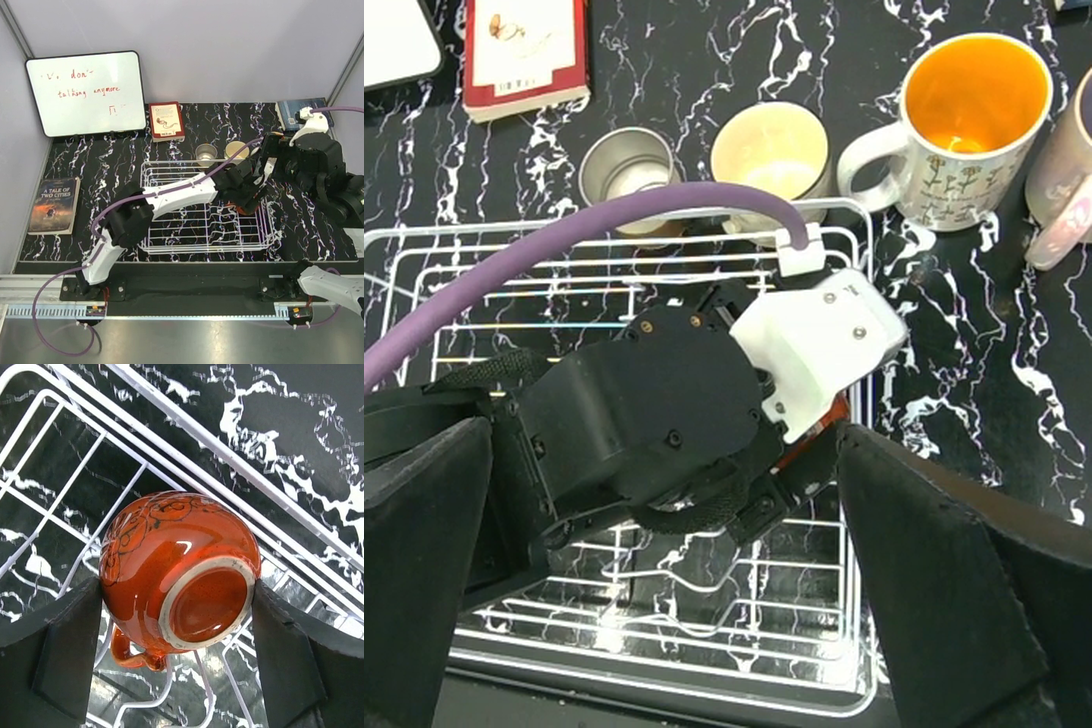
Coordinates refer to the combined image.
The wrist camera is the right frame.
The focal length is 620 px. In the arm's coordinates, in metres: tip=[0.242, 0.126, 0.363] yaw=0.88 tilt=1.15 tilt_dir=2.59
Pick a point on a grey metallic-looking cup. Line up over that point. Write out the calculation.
Grey metallic-looking cup: at (629, 167)
Where the gripper would land: (704, 457)
Offset right in the image ≈ -0.121 m
Offset up in the image ≈ 0.275 m
Image right, in the arm's axes = (cos(yaw), sin(yaw)) = (cos(0.88), sin(0.88)) = (0.637, 0.771)
Image up, in the arm's axes = (-sin(yaw), cos(yaw)) = (-0.771, 0.637)
Move = offset right × image right + offset up × image up = -0.121 × (0.637, 0.771) + 0.275 × (-0.771, 0.637) = (-0.289, 0.082) m
New position = tip + move = (0.242, 0.126) + (-0.289, 0.082) = (-0.047, 0.208) m
Distance to move = √((-0.289)² + 0.082²) = 0.300 m
Lined up to begin with (within 0.02 m)? 0.300 ≥ 0.02, so no
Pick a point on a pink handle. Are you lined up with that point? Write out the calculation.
Pink handle: at (1078, 218)
Where the gripper would land: (704, 457)
Offset right in the image ≈ 0.187 m
Offset up in the image ≈ 0.156 m
Image right, in the arm's axes = (cos(yaw), sin(yaw)) = (cos(0.88), sin(0.88)) = (0.637, 0.771)
Image up, in the arm's axes = (-sin(yaw), cos(yaw)) = (-0.771, 0.637)
Move = offset right × image right + offset up × image up = 0.187 × (0.637, 0.771) + 0.156 × (-0.771, 0.637) = (-0.001, 0.244) m
New position = tip + move = (0.242, 0.126) + (-0.001, 0.244) = (0.241, 0.370) m
Distance to move = √((-0.001)² + 0.244²) = 0.244 m
Lined up (within 0.02 m)? 0.244 ≥ 0.02, so no
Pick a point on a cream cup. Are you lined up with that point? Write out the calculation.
Cream cup: at (773, 146)
Where the gripper would land: (704, 457)
Offset right in the image ≈ 0.002 m
Offset up in the image ≈ 0.273 m
Image right, in the arm's axes = (cos(yaw), sin(yaw)) = (cos(0.88), sin(0.88)) = (0.637, 0.771)
Image up, in the arm's axes = (-sin(yaw), cos(yaw)) = (-0.771, 0.637)
Move = offset right × image right + offset up × image up = 0.002 × (0.637, 0.771) + 0.273 × (-0.771, 0.637) = (-0.209, 0.175) m
New position = tip + move = (0.242, 0.126) + (-0.209, 0.175) = (0.033, 0.301) m
Distance to move = √((-0.209)² + 0.175²) = 0.273 m
Lined up (within 0.02 m)? 0.273 ≥ 0.02, so no
